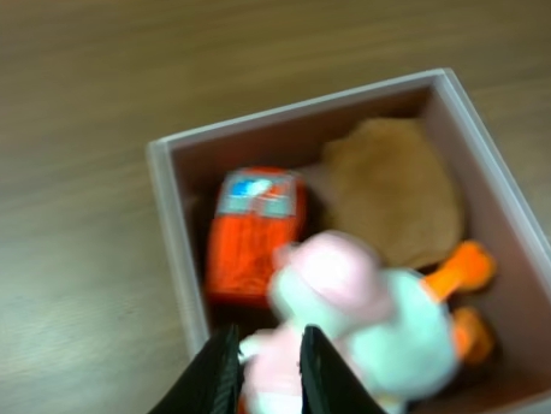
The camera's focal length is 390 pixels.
If the hand keeps moving straight where it points, how far until the fingertips are level with the red toy at (260, 212)? Tell me briefly.
The red toy at (260, 212) is 0.136 m ahead.
The gripper must shift which way to line up with the brown plush, left or right? Tell me briefly.
Right, judging by the image.
How far forward must the end effector still travel before its fingertips draw even with the brown plush? Tell me briefly.
0.134 m ahead.
How far apart are the jaw tips and the white toy at (377, 308)? Tell me briefly.
approx 0.123 m
What side-to-side motion aligns the claw with the red toy at (260, 212)? Tell me briefly.
Looks like 0.007 m to the left.
